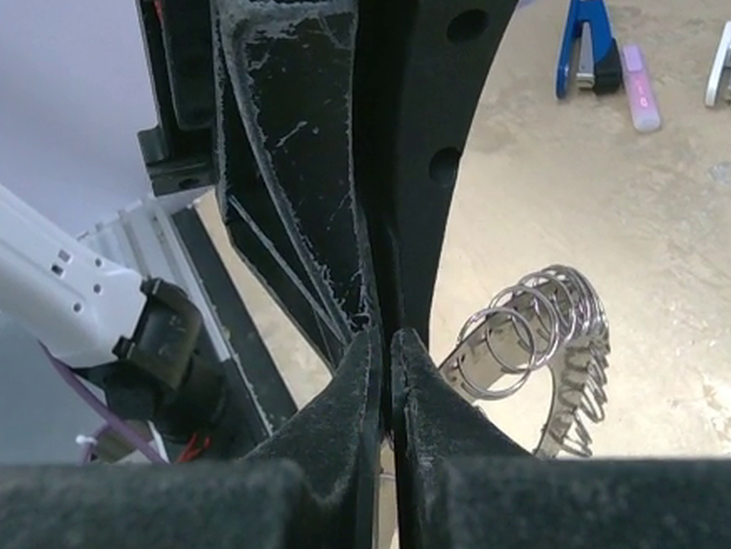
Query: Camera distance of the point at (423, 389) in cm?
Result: 10.1 cm
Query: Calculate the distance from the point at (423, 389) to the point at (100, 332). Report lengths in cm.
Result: 37.5 cm
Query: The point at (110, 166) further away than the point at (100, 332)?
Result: Yes
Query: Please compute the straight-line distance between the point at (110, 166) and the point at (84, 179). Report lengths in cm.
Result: 3.2 cm
